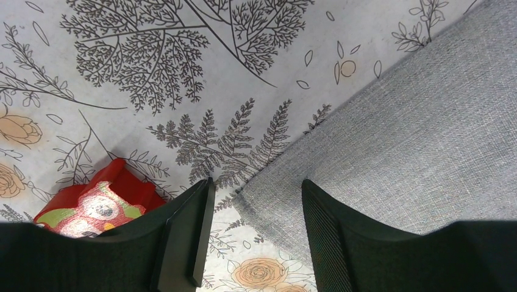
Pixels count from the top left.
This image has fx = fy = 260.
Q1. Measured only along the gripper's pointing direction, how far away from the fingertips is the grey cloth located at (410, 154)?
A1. 1.0 centimeters

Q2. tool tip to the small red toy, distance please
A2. 8.7 centimeters

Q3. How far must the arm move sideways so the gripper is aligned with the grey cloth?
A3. Right by 8.6 centimeters

